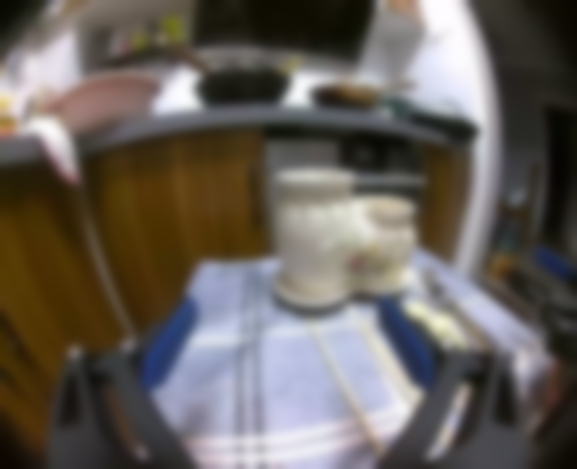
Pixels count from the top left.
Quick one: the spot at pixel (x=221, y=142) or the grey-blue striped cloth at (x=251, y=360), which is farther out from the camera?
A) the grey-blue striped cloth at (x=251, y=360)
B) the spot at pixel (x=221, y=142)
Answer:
B
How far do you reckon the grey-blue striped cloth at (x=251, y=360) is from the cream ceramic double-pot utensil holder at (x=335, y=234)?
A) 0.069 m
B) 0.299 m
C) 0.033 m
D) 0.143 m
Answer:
D
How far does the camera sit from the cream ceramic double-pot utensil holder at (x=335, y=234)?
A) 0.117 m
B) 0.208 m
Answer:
B
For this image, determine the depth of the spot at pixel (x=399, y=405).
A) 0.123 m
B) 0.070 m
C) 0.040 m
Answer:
A
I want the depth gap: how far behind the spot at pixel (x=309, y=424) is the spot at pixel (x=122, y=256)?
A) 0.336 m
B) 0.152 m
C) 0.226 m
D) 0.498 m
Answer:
A
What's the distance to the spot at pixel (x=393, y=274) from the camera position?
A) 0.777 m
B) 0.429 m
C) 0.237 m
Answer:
C
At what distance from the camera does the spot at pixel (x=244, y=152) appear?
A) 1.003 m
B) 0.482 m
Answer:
B
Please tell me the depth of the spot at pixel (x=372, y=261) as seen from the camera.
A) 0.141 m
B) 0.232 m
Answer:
B
